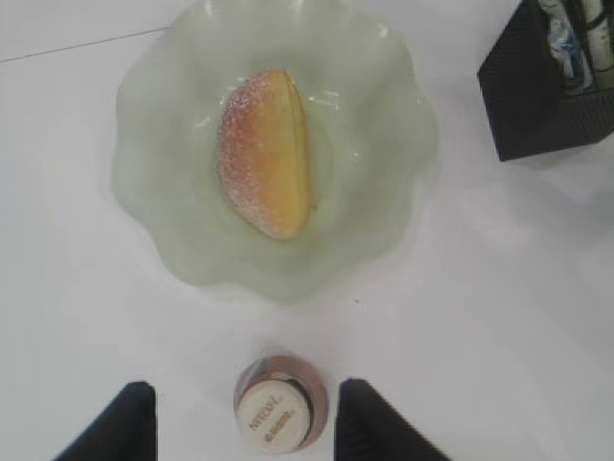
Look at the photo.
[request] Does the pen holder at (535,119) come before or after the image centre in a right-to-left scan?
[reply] Before.
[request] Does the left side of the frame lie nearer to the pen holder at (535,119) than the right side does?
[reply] No.
